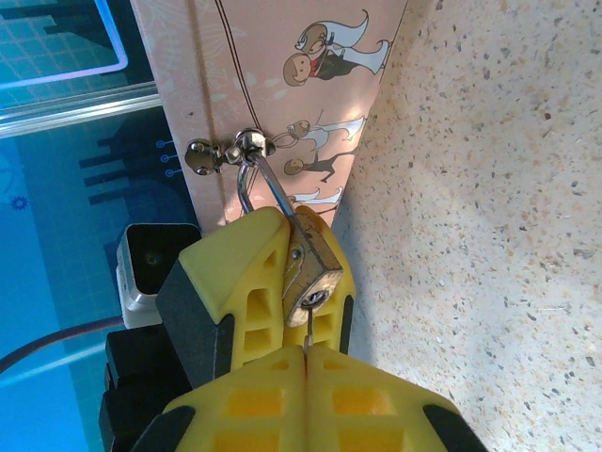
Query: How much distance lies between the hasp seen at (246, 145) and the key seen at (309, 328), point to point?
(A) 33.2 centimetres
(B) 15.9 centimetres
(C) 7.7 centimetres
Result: (C) 7.7 centimetres
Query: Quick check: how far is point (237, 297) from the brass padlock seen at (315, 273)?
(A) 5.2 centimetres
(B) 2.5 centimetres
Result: (B) 2.5 centimetres
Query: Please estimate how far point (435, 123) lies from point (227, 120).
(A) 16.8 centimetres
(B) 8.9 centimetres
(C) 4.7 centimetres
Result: (B) 8.9 centimetres
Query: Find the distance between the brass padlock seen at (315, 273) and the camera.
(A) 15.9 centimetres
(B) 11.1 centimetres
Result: (B) 11.1 centimetres
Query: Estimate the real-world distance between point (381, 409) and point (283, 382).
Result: 2.0 centimetres
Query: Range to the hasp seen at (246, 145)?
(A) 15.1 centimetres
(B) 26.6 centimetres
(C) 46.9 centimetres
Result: (A) 15.1 centimetres
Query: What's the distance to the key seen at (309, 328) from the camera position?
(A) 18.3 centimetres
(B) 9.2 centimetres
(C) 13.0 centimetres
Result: (C) 13.0 centimetres
